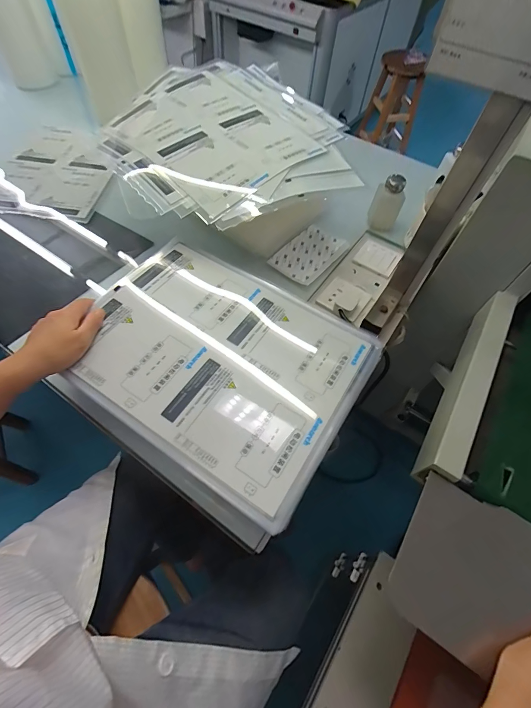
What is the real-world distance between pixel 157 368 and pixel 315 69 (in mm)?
2363

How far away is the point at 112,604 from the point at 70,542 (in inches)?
4.17

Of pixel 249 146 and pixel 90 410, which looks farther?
pixel 249 146

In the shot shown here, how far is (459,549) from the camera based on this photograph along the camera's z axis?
1.354 ft

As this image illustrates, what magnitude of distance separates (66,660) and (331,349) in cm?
40.7

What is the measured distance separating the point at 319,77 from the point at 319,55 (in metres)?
0.14

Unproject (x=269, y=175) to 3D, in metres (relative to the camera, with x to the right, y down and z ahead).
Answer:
(0.007, -0.300, 0.549)

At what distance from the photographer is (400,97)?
2.21m

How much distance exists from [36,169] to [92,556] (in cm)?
96.3

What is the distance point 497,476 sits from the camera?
0.47 meters

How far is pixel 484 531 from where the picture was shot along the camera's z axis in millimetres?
430

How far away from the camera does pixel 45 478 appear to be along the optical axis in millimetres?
1234

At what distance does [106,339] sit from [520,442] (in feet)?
2.10

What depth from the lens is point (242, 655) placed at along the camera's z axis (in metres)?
0.42

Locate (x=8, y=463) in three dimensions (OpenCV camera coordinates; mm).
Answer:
(-893, 379, 1130)

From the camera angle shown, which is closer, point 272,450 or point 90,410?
point 272,450

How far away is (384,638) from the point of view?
64.4cm

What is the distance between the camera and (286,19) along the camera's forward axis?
5.857ft

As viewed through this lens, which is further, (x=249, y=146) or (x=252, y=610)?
(x=249, y=146)

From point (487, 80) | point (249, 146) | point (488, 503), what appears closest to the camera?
point (487, 80)

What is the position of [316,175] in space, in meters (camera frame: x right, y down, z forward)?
(0.089, -0.307, 0.564)

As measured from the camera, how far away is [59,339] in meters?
0.41

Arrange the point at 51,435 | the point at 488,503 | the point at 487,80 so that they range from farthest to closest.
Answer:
the point at 51,435, the point at 488,503, the point at 487,80
